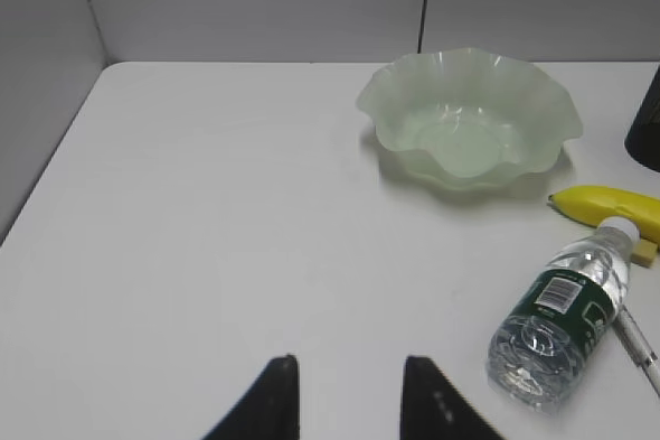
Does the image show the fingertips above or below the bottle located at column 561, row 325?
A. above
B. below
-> B
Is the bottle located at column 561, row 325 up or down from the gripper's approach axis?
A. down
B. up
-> A
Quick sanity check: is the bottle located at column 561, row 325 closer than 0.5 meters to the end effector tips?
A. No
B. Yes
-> B
